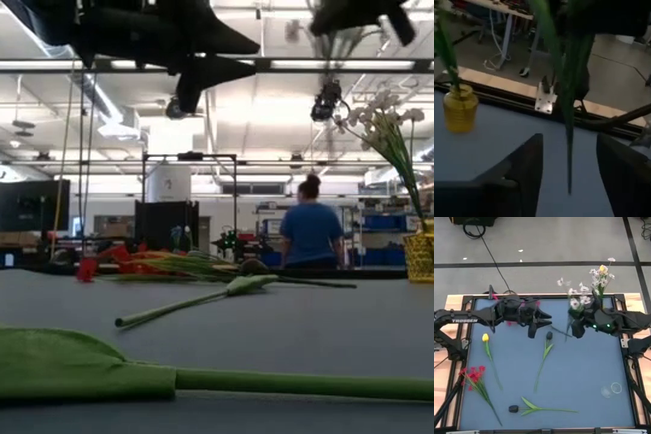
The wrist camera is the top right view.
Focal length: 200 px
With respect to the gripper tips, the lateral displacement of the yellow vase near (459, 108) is 213 millimetres to the left.
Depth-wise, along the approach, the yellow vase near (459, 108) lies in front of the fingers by 291 millimetres.
